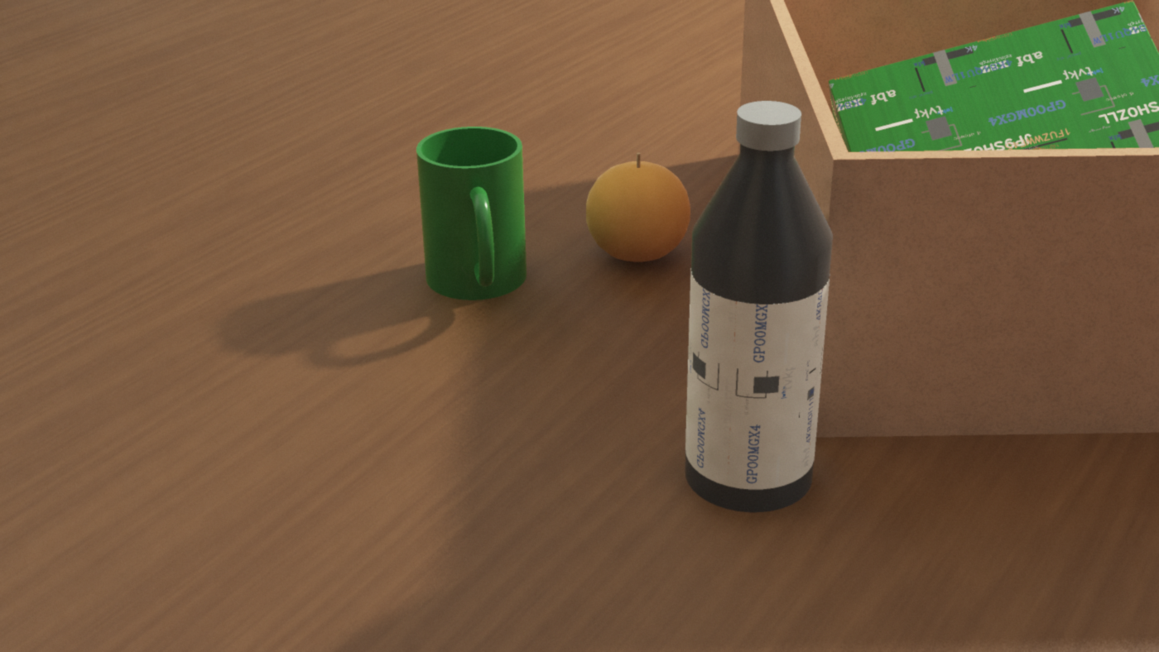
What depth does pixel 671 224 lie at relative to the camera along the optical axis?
3.163 ft

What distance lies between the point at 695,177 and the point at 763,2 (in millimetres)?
175

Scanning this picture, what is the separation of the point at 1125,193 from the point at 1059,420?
0.14 meters

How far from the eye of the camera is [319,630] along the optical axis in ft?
2.22

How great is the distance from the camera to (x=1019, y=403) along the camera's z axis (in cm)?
80.1

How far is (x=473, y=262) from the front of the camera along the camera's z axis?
939mm

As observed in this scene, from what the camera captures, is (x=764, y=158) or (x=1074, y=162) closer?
(x=764, y=158)

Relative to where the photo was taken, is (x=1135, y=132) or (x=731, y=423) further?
(x=1135, y=132)

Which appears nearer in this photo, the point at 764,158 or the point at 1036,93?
the point at 764,158

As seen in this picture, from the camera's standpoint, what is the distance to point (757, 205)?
678 millimetres

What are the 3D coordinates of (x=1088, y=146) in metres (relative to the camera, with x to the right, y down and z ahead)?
(0.312, -0.110, 0.882)

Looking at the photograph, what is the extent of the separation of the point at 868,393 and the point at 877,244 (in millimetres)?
93

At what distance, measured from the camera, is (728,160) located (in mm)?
1148

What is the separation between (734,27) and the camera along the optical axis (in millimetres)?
1429

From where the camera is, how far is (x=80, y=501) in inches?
30.22

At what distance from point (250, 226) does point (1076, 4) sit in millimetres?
641

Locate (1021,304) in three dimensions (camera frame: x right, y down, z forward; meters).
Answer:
(0.236, -0.011, 0.769)
